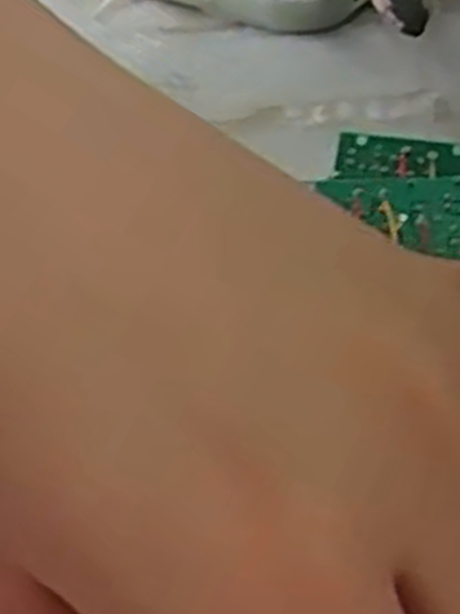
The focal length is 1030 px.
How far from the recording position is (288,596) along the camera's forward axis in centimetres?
9.3

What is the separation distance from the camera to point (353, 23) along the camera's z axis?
33.8 cm

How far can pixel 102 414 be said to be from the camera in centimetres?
10.2

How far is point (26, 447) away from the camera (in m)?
0.106

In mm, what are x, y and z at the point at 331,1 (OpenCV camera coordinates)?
(33, -100, 339)

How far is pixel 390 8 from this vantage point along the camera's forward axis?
1.014 feet

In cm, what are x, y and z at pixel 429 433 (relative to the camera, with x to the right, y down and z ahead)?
(2.0, 1.3, 10.3)

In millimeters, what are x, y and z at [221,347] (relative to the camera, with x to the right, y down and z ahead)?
(-1, 4, 103)

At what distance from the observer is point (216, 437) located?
9.9 centimetres

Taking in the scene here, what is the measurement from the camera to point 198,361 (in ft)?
0.336

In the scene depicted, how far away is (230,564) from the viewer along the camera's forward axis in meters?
0.095

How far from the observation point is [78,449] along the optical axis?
0.102 metres
